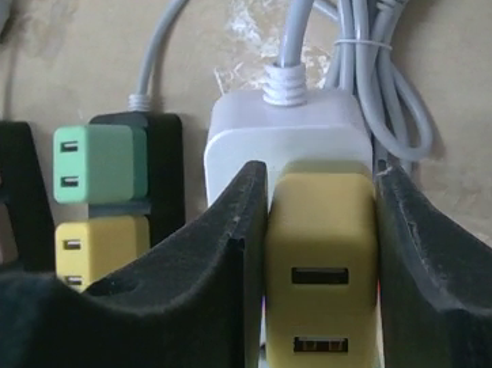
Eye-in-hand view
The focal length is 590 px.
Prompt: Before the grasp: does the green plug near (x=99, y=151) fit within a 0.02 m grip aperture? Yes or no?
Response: no

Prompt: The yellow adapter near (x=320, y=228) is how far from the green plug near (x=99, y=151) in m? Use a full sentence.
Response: The segment joining the green plug near (x=99, y=151) and the yellow adapter near (x=320, y=228) has a length of 0.220 m.

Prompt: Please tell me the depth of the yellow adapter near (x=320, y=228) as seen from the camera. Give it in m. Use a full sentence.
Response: Relative to the camera, the yellow adapter near (x=320, y=228) sits at a depth of 0.119 m.

